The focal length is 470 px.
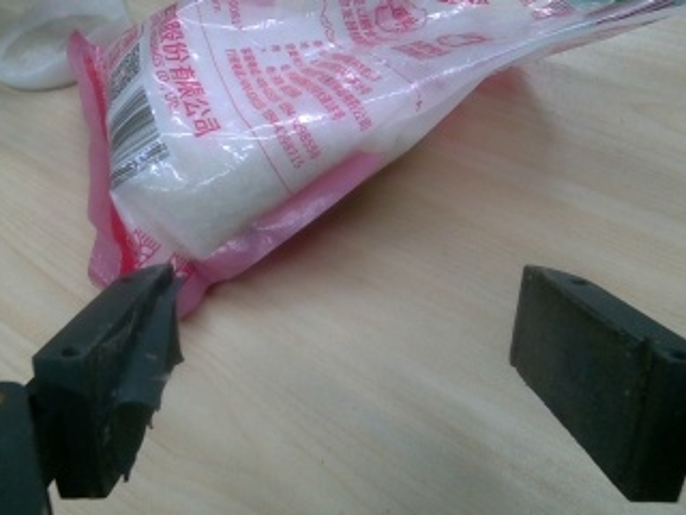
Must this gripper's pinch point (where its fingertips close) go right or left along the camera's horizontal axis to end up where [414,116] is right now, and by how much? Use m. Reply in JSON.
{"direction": "right", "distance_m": 0.021}

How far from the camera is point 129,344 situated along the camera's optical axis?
73 mm

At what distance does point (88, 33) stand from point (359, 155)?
0.578ft

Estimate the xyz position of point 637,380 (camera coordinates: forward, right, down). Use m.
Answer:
(0.069, 0.041, 0.017)

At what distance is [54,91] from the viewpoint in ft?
0.704

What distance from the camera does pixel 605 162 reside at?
181 mm

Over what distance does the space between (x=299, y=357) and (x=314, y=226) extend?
0.049 m

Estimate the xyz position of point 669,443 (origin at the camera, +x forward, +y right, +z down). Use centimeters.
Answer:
(6.9, 4.5, 2.6)

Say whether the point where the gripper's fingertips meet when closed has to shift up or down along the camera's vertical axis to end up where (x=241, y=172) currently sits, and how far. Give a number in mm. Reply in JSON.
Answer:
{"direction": "up", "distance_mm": 32}

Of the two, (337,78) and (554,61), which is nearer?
(337,78)

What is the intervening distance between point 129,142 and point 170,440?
0.279 ft

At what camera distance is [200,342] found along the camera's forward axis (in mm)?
142

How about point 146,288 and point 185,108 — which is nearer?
point 146,288

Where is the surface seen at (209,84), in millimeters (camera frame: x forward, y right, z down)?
(136, -40, -52)

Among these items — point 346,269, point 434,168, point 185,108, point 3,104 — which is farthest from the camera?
point 3,104

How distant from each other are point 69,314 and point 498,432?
0.450 feet

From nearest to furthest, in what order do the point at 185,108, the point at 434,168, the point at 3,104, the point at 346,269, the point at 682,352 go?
the point at 682,352 < the point at 185,108 < the point at 346,269 < the point at 434,168 < the point at 3,104

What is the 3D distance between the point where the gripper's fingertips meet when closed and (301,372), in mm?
36

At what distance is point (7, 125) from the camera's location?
0.202 metres

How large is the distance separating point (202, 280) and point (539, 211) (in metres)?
0.117

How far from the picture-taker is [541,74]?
0.209m

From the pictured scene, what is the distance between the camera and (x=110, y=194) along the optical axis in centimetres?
12.9

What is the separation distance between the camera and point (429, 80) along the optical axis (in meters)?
0.126

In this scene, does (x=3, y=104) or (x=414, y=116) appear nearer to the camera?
(x=414, y=116)

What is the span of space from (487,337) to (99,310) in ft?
0.358

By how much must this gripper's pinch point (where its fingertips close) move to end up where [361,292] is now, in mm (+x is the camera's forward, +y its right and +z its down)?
(38, 7, 3)

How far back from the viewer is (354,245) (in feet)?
0.529
